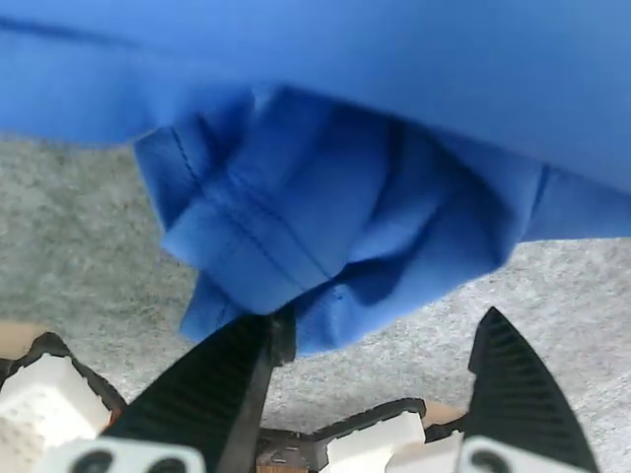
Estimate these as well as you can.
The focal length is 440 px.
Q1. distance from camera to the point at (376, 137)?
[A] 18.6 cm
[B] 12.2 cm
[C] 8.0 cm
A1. B

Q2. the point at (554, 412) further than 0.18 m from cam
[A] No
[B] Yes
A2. A

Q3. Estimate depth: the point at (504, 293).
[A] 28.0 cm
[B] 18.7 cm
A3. B

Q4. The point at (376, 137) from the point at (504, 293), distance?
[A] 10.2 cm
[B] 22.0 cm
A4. A

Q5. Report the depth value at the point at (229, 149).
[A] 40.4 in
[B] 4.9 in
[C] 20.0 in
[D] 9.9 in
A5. B

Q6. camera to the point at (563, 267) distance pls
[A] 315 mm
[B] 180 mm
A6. B

